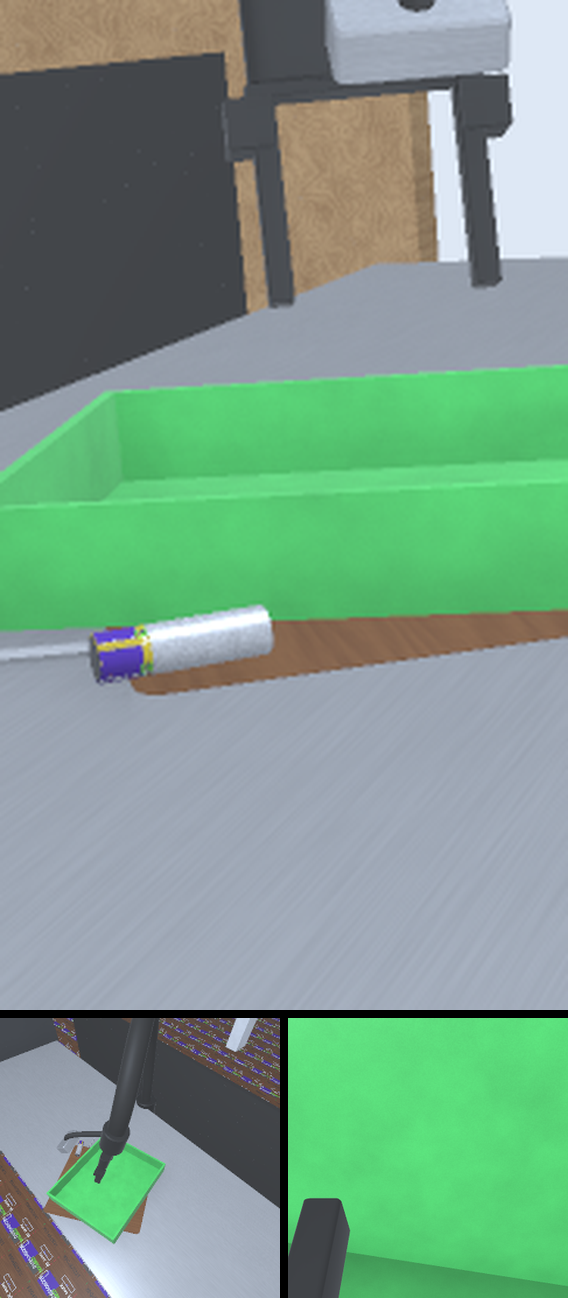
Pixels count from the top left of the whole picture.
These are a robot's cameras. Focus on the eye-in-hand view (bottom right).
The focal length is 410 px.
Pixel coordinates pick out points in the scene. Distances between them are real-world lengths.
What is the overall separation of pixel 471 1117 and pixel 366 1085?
5.9cm

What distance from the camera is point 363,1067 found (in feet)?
0.692

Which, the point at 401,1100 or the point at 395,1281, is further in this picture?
the point at 395,1281

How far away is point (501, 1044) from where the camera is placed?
0.665ft

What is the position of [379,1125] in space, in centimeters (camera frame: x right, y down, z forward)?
(-2.7, -1.9, 22.8)

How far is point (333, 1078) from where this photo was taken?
0.704 ft

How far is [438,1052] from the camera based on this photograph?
20.6 centimetres

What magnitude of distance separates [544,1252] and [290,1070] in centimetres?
19.8

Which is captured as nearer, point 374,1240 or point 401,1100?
point 401,1100

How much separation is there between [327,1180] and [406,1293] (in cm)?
8.8

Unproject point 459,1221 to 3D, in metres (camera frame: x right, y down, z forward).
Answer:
(0.021, 0.042, 0.264)

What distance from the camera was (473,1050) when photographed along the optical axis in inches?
8.06

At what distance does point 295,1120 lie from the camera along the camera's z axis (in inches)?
8.97

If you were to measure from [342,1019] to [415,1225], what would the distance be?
13.5 centimetres

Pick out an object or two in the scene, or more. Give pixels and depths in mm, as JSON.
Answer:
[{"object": "tray", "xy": [433, 1148], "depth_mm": 235}]

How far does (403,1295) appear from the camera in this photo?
10.15 inches

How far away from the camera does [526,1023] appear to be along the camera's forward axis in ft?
0.646
